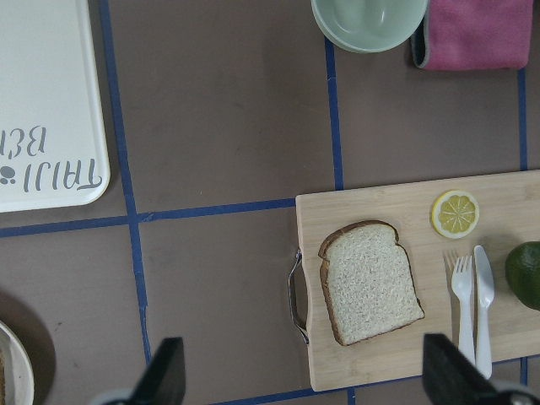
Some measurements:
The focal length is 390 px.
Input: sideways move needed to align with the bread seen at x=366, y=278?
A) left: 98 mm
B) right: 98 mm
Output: B
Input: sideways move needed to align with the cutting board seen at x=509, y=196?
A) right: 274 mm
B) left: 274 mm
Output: A
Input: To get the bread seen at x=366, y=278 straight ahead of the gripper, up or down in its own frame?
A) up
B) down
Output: B
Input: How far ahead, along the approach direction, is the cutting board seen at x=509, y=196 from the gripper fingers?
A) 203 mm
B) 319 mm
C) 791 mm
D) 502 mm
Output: B
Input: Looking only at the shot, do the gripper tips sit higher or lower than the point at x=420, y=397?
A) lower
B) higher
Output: B
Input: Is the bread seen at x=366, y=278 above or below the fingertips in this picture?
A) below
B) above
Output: B
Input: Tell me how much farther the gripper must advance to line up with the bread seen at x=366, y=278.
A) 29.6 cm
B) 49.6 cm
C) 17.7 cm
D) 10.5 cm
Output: A
